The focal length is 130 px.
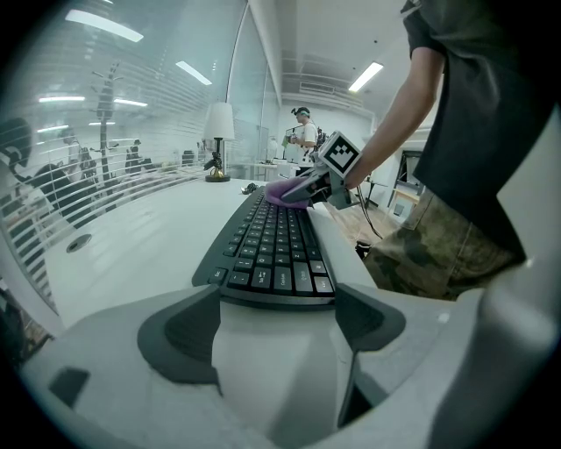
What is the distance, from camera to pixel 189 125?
48.0 cm

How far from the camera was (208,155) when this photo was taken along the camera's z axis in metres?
0.656

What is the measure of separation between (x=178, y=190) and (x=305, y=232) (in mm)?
505

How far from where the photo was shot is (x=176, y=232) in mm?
197

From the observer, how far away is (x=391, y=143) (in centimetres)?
19.4

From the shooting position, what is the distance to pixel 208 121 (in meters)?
0.468

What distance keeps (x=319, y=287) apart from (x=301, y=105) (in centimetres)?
465.6

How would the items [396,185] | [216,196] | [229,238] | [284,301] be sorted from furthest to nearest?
[396,185], [216,196], [229,238], [284,301]

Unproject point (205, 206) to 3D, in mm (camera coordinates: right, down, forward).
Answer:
(-193, -43, 314)

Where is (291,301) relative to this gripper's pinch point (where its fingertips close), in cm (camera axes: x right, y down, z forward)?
(0.1, 1.1, -0.9)

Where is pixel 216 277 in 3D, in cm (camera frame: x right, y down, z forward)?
(-5.8, 4.9, 10.8)

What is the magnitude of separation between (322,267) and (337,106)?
4831mm

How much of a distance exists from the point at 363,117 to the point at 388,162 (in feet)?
5.520

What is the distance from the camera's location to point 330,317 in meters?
0.105

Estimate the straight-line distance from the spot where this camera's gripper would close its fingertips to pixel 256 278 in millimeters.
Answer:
30

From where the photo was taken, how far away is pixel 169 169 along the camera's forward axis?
0.440 meters

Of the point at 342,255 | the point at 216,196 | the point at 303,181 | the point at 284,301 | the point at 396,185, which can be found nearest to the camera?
the point at 284,301

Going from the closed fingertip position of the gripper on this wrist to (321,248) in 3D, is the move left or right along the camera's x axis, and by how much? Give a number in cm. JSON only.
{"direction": "right", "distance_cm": 4.6}

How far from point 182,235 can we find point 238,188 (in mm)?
352

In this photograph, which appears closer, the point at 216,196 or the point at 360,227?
the point at 216,196

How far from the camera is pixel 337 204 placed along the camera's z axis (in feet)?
0.960

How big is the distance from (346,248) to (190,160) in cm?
74.9

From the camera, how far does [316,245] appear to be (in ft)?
0.580

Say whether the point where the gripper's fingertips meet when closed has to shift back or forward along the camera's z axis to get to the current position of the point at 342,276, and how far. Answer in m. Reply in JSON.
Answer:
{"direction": "forward", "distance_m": 0.040}

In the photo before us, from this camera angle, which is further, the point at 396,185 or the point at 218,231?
the point at 396,185

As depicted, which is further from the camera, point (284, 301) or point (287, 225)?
point (287, 225)

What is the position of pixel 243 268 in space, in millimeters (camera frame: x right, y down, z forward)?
(-36, 44, 122)
